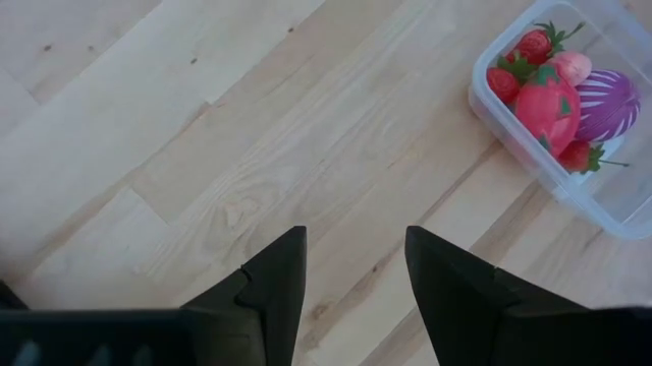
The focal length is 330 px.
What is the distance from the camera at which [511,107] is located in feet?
0.82

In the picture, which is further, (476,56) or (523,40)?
(476,56)

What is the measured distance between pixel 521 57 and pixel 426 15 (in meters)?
0.09

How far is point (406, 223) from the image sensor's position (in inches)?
10.65

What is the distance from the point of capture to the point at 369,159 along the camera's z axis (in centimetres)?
27.3

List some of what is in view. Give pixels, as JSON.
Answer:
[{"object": "clear tupperware", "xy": [489, 106]}]

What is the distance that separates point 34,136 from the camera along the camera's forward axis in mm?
260

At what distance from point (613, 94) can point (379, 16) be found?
0.19 meters

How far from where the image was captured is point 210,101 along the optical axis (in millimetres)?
270

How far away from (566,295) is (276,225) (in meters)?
0.25

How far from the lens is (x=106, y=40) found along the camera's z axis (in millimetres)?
269

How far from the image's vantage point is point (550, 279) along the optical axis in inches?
10.72

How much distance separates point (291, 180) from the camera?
268mm

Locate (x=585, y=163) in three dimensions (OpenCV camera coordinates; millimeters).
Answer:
(204, -19, 260)

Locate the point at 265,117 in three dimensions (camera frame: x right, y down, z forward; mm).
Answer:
(-52, -57, 271)

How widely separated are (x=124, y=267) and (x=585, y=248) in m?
0.38

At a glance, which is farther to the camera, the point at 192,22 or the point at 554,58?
the point at 192,22
